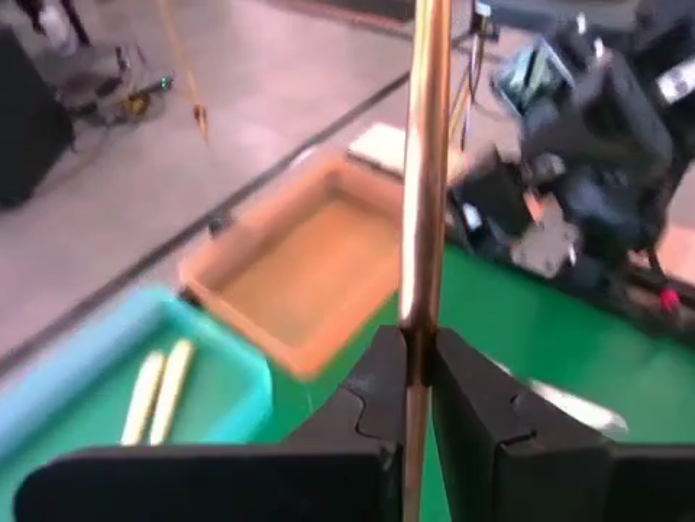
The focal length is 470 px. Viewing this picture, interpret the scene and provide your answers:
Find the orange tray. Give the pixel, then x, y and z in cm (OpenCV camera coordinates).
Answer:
[306, 276], at (-4.8, 1.8, 56.1)

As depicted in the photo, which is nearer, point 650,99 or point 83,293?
point 650,99

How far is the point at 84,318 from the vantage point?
5.575 feet

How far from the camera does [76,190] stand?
2215 mm

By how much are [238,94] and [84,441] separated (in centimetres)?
251.9

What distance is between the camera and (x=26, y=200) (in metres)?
2.195

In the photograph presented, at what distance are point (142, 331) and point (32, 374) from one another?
0.102 m

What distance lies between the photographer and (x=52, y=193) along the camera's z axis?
2.222m

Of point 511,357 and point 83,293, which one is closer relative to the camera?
point 511,357

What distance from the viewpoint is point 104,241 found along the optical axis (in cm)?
196.5

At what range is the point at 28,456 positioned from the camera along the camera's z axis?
1.463ft

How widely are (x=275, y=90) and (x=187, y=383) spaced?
2.459 meters

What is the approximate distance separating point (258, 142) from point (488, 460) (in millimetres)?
2400

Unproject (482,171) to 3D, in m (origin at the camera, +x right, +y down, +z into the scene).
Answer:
(0.081, -0.053, 0.277)

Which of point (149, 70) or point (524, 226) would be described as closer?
point (524, 226)

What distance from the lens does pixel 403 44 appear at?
2938 millimetres

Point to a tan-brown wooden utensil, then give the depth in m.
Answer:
(423, 173), 0.092 m

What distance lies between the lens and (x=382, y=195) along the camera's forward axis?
23.47 inches

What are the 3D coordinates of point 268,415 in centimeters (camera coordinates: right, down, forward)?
(-7.4, 14.6, 44.6)
